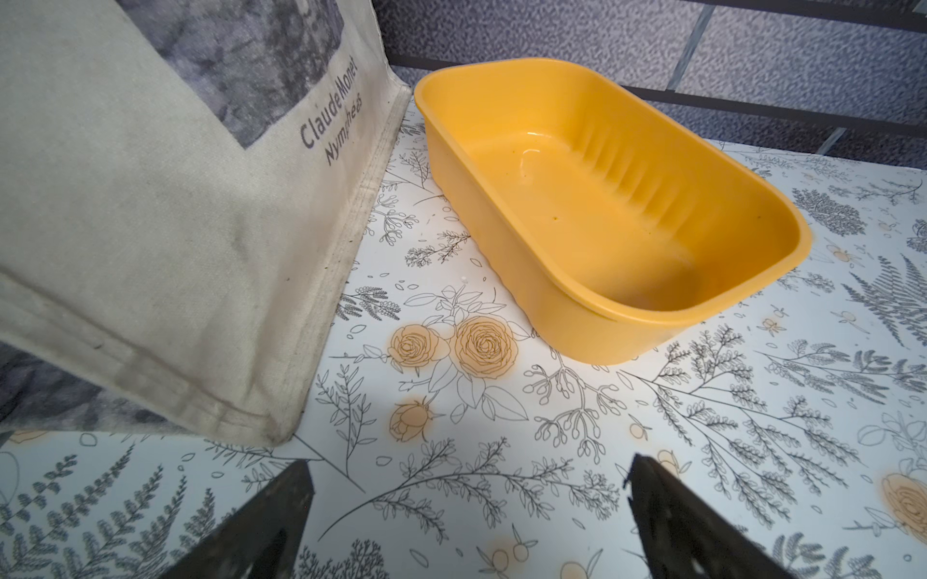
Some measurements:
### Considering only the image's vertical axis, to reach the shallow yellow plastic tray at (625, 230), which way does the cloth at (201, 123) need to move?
down

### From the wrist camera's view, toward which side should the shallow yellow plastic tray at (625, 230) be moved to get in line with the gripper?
left

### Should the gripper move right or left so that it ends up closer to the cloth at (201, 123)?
left

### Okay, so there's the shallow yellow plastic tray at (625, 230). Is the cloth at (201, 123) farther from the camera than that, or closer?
closer

